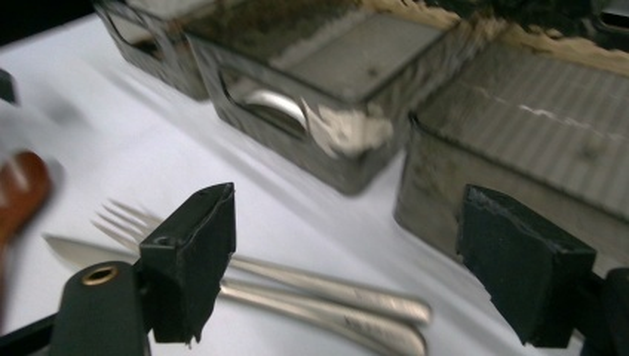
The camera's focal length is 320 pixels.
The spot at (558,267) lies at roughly 0.062 meters from the camera.
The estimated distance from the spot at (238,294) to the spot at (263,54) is 0.228 meters.
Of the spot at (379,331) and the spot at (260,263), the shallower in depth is the spot at (379,331).
